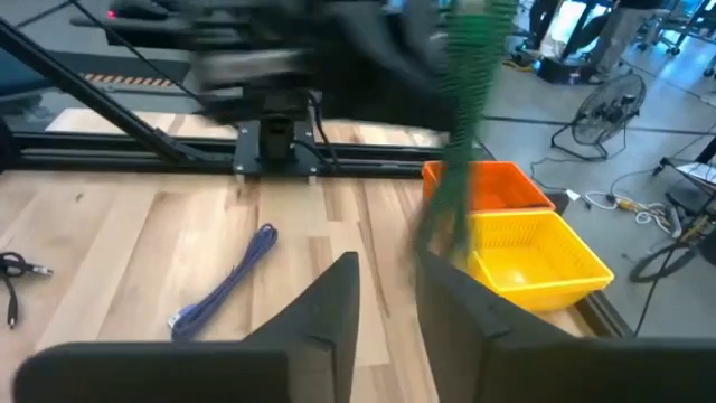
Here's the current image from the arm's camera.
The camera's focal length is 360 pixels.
the yellow bin at (539, 261) distance to camera (meters) ... 0.48
real distance the surface at (571, 68) to the yellow bin at (539, 261) (meters) ... 4.30
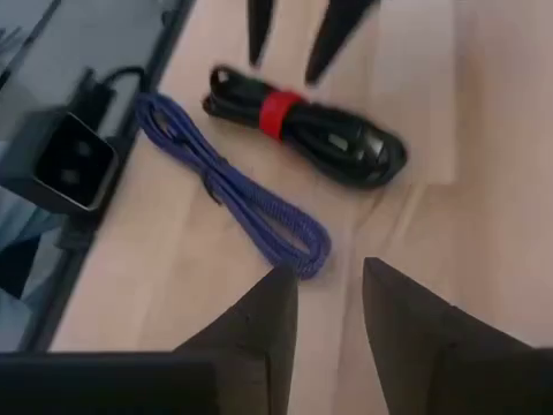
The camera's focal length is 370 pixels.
the surface at (326, 66) distance to camera (meters) ... 0.17
real distance the surface at (326, 66) to the surface at (197, 55) (meters) ... 0.13
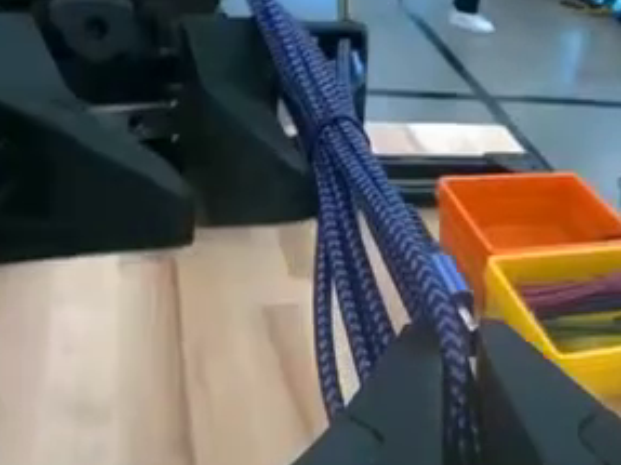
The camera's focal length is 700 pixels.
the surface at (109, 325) distance to camera (meters) ... 0.54
real distance the surface at (615, 351) to the surface at (444, 133) (meters) ... 0.44
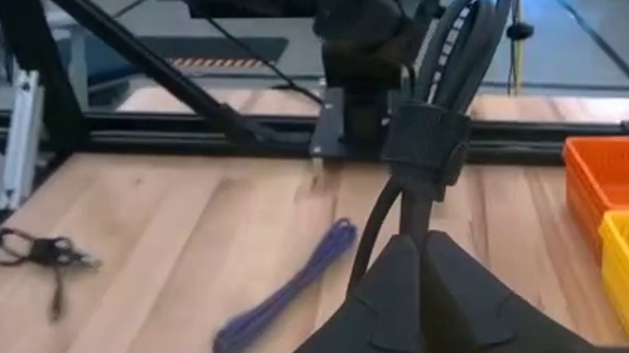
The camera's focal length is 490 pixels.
the surface at (584, 81) distance to camera (meters) ... 2.58
real distance the surface at (584, 81) to the surface at (173, 26) (meters) ... 2.64
